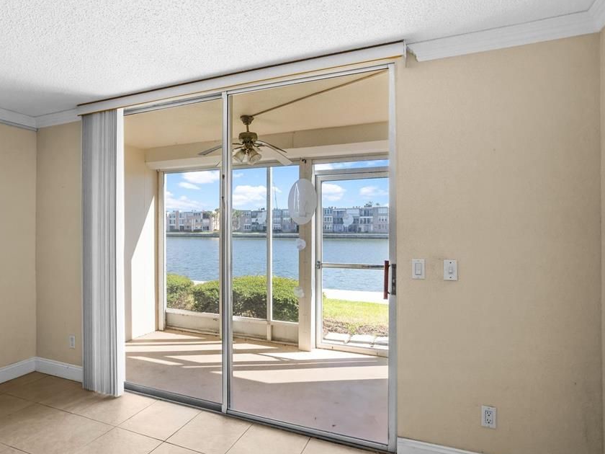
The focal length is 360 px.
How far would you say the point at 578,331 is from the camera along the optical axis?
195 cm

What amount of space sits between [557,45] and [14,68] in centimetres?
330

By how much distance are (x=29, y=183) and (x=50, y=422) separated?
2.23 metres

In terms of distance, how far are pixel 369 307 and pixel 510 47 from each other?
190 centimetres

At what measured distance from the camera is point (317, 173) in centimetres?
278

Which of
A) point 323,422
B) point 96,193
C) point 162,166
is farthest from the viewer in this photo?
point 162,166

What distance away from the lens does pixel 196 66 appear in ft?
8.02

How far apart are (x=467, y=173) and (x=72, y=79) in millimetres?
2752

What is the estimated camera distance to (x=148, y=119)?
3338 millimetres

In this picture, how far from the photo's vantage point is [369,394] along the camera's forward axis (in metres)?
2.97

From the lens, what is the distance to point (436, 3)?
1.81m

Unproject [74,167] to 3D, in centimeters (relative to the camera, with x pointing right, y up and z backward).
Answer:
(-213, 55, -328)

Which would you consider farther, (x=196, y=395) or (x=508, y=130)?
(x=196, y=395)

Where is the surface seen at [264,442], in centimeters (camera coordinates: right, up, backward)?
(-25, -142, -236)

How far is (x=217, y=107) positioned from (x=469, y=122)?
1887 mm

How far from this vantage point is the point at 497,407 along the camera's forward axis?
2.05m

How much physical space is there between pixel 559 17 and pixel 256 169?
6.40 feet

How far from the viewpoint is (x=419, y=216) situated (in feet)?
7.26

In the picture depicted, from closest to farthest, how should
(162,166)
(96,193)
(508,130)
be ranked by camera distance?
(508,130) < (96,193) < (162,166)

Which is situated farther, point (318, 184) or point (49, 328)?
point (49, 328)

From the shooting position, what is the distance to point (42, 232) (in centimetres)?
343

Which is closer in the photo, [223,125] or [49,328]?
[223,125]

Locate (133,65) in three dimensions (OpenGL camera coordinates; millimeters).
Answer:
(-1135, 1077, -2383)
